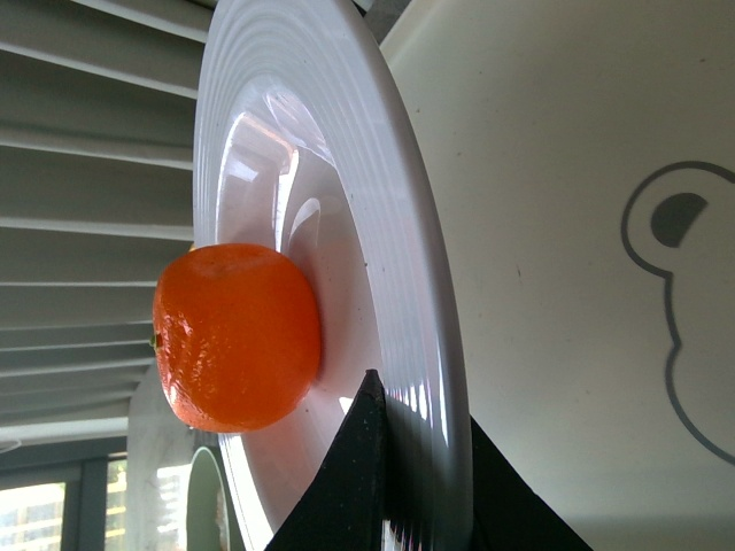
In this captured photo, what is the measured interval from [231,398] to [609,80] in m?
0.17

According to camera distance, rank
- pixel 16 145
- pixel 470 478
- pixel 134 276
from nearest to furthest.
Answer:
pixel 470 478
pixel 16 145
pixel 134 276

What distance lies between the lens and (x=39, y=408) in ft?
3.53

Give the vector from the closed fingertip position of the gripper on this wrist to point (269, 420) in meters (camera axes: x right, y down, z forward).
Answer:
(-0.042, 0.026, 0.057)

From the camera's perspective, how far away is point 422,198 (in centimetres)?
6.1

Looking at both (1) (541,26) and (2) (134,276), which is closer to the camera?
(1) (541,26)

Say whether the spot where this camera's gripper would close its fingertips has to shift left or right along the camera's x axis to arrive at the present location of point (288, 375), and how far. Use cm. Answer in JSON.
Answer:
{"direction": "left", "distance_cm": 3.5}

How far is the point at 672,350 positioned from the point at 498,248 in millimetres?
78

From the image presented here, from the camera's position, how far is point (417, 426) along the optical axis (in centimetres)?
7.1

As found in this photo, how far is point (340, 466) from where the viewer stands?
0.07m

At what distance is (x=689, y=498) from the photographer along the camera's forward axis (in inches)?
4.97

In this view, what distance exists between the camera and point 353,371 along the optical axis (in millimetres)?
152

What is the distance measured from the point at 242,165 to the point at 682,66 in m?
0.15

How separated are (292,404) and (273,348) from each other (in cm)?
2.3

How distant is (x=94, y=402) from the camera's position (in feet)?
3.80

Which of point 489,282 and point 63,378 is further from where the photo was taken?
point 63,378

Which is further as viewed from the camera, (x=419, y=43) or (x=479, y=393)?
(x=419, y=43)

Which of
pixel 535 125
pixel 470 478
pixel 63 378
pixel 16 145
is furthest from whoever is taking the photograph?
pixel 63 378

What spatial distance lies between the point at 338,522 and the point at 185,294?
108 millimetres

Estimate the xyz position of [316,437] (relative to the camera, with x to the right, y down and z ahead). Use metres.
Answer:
(-0.020, 0.061, 0.177)

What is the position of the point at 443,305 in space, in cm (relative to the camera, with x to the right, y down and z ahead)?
(1.0, 0.3, 6.1)

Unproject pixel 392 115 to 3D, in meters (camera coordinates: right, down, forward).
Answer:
(0.003, -0.023, 0.064)

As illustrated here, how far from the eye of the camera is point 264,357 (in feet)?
0.49

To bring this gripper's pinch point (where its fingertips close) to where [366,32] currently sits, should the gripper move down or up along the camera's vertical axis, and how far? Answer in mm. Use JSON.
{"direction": "up", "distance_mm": 60}

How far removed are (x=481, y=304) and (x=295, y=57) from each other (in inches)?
5.23

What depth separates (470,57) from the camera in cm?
22.0

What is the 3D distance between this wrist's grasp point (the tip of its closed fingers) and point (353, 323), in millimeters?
53
